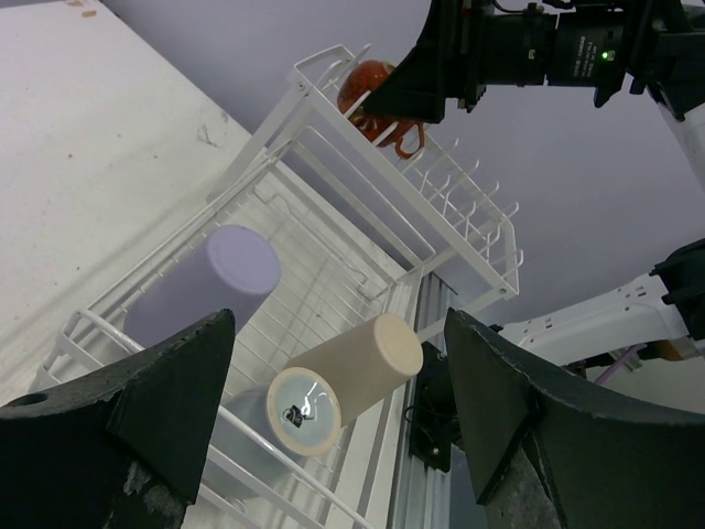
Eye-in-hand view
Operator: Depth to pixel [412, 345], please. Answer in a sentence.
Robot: The depth of pixel [412, 345] is 38.8 cm.
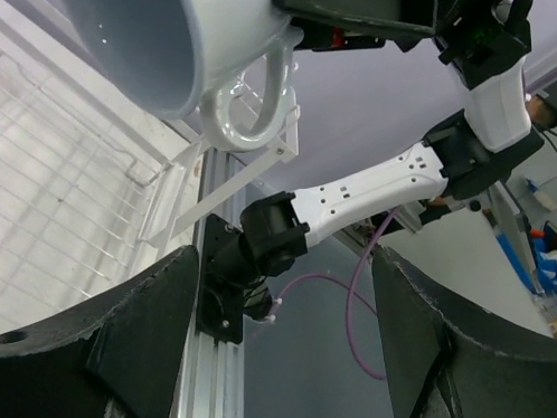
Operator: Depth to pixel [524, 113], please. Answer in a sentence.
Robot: The depth of pixel [524, 113] is 42.5 cm.
